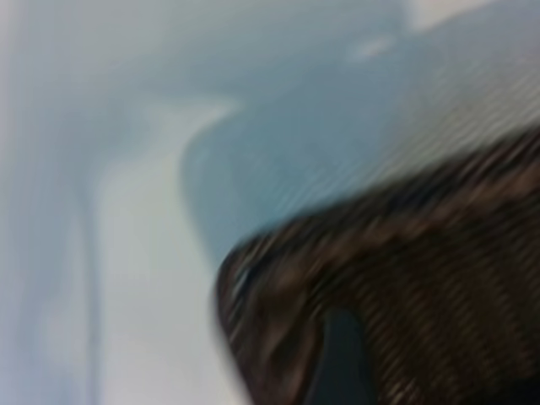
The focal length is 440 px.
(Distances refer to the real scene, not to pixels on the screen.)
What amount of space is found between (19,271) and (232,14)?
191 mm

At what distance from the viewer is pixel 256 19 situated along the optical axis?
0.239 metres

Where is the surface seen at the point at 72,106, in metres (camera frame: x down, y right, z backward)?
(-0.048, -0.115, -0.250)

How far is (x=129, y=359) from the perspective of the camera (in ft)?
0.833

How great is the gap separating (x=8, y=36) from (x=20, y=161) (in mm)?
71

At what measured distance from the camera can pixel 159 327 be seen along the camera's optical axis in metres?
0.254

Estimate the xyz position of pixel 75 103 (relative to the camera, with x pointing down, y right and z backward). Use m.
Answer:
(-0.050, -0.114, -0.249)

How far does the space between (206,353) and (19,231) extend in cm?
12.9

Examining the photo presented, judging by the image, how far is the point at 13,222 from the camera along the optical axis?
0.255 meters

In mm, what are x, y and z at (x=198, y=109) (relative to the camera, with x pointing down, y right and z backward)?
(-46, -43, -245)

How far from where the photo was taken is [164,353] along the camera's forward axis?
0.254 metres

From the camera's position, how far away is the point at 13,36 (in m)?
0.252

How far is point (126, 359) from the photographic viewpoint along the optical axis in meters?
0.254

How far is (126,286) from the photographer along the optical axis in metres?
0.253

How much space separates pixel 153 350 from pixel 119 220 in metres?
0.078

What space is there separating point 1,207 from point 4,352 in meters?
0.084

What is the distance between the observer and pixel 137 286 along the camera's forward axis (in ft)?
0.829

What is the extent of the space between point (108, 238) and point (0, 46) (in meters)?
0.126
